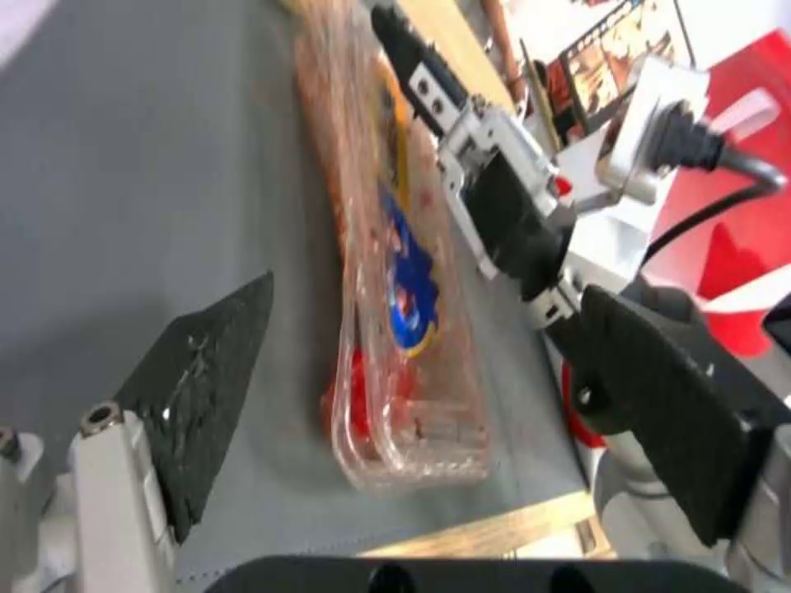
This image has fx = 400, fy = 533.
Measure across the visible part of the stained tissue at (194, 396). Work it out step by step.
True span: about 2.7 cm
Opposite edges: (133, 373), (239, 413)
Apparent span = sqrt((239 - 133)^2 + (413 - 373)^2) = 113 px
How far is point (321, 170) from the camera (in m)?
0.222
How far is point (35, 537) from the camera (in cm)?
6.9
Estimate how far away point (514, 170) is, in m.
0.178
